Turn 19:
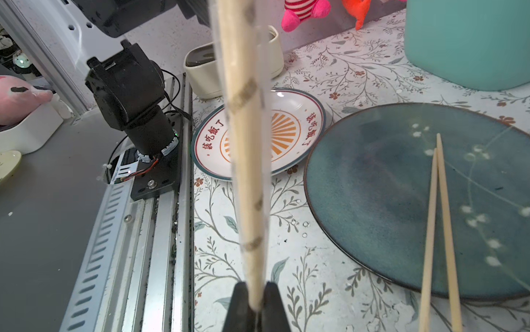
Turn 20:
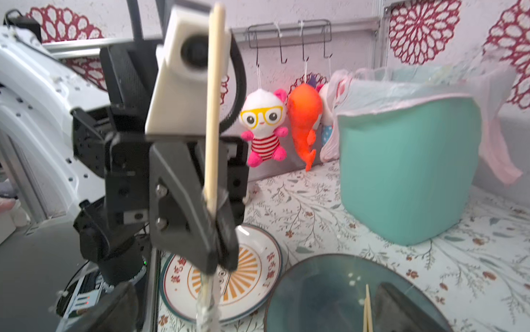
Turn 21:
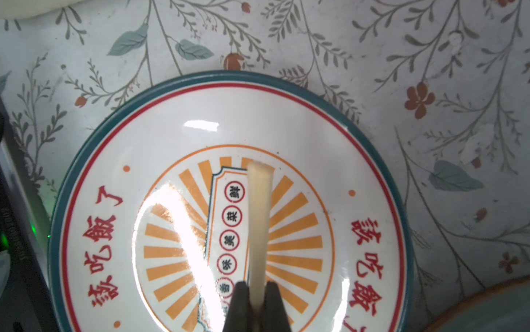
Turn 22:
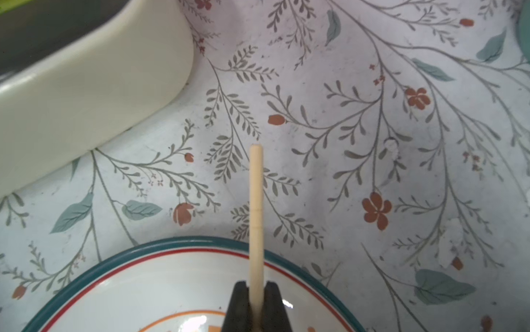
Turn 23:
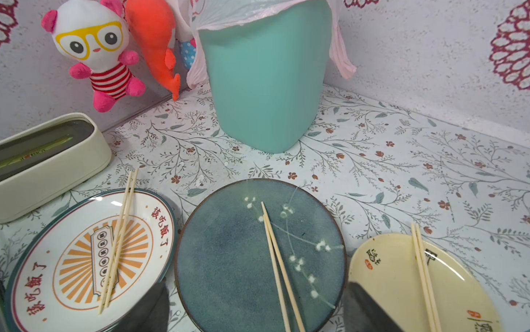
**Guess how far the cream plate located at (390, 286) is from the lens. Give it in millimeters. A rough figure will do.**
Maybe 308 millimetres.

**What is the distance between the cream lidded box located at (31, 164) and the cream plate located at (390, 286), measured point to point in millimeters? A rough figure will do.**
Roughly 538 millimetres.

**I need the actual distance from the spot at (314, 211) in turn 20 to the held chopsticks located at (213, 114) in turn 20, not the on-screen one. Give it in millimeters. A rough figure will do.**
About 471 millimetres apart.

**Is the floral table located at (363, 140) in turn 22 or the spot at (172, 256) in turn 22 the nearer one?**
That's the spot at (172, 256) in turn 22.

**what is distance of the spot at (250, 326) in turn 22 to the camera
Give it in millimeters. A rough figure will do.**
It's about 79 millimetres away.

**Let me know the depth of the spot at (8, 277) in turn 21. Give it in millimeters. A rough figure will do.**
About 147 millimetres from the camera.

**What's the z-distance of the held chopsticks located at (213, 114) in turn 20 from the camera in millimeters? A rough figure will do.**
About 121 millimetres from the camera.

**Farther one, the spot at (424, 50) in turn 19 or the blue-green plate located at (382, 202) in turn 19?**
The spot at (424, 50) in turn 19 is farther.

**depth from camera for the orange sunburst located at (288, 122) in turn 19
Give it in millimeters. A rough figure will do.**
376 millimetres from the camera.

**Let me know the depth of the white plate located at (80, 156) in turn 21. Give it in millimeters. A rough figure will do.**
The camera is 133 millimetres from the white plate located at (80, 156) in turn 21.

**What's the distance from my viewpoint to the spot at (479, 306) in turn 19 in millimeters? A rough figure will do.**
It's roughly 183 millimetres from the lens.

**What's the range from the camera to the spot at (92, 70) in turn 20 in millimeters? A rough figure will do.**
It's about 559 millimetres away.

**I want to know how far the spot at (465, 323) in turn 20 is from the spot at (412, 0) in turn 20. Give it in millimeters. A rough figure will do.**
Approximately 722 millimetres.

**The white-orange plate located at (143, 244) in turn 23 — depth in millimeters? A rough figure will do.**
Looks like 343 millimetres.

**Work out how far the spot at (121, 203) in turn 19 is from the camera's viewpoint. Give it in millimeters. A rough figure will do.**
Around 344 millimetres.

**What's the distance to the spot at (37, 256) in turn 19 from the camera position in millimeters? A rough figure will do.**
311 millimetres, roughly.

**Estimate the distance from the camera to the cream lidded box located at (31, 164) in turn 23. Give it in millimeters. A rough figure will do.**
365 millimetres from the camera.

